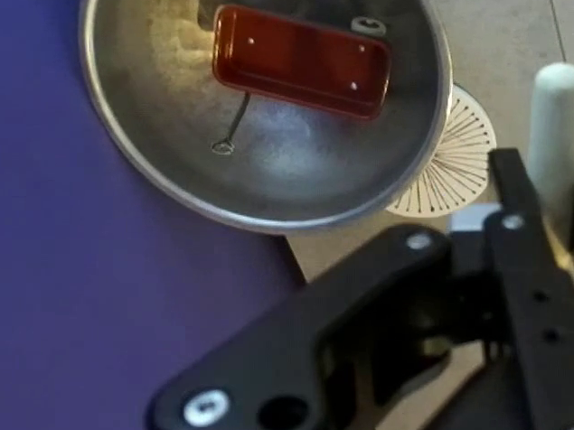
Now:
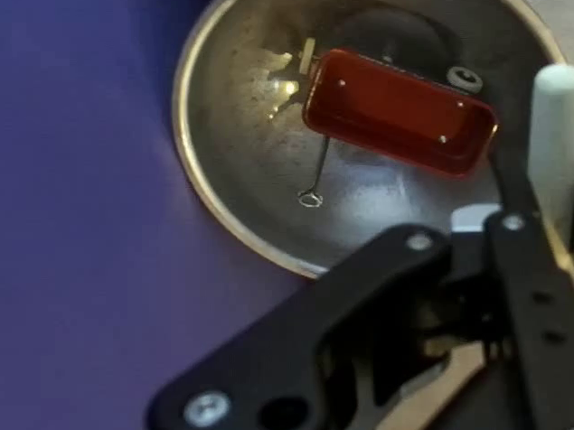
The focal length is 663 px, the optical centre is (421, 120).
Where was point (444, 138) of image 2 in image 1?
[355, 85]
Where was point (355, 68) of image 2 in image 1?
[261, 24]
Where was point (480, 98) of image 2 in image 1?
[382, 40]
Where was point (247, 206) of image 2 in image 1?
[174, 162]
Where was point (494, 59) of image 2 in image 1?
[396, 6]
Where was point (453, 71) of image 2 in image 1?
[356, 21]
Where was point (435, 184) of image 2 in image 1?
[354, 132]
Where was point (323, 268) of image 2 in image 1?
[252, 218]
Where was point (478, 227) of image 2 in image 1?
on the gripper
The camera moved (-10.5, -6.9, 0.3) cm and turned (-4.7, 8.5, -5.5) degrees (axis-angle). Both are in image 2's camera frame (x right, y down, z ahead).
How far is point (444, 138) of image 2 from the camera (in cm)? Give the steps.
Same point in image 1: (355, 85)
Lens distortion: small
Corrected for the turn = (355, 85) rotated by (4.7, -8.5, 5.5) degrees = (259, 17)
Disparity in x = 259 − 444 = -185 px
Pixels from centre = 259 − 421 = -162 px
Depth = (focal length × move right − pixels from centre × move ahead) ÷ disparity = (663 × (-10.5) − (-162) × 0.3) ÷ (-185) = (-6961.5 − (-48.6)) ÷ (-185) = -6912.9 ÷ (-185) = 37.4 cm
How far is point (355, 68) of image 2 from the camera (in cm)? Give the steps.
Same point in image 1: (261, 24)
Lens distortion: small
Corrected for the turn = (261, 24) rotated by (4.7, -8.5, 5.5) degrees = (162, -59)
Disparity in x = 162 − 355 = -193 px
Pixels from centre = 162 − 421 = -259 px
Depth = (focal length × move right − pixels from centre × move ahead) ÷ disparity = (663 × (-10.5) − (-259) × 0.3) ÷ (-193) = (-6961.5 − (-77.7)) ÷ (-193) = -6883.8 ÷ (-193) = 35.7 cm
